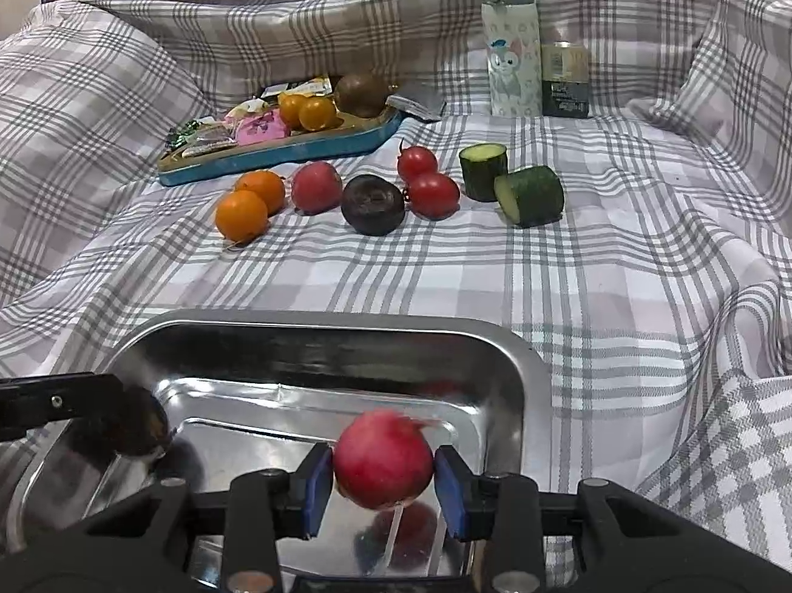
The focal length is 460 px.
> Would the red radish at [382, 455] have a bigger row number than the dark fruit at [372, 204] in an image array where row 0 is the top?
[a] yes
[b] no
[a] yes
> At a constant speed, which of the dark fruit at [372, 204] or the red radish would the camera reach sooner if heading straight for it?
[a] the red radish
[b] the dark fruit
[a] the red radish
